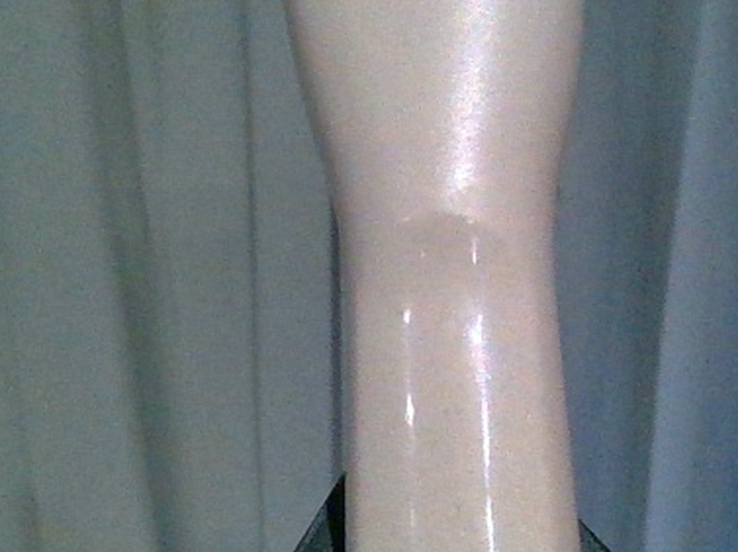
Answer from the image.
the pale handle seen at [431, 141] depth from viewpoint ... 9 centimeters
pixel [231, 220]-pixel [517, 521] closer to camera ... pixel [517, 521]
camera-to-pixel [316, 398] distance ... 62 centimeters
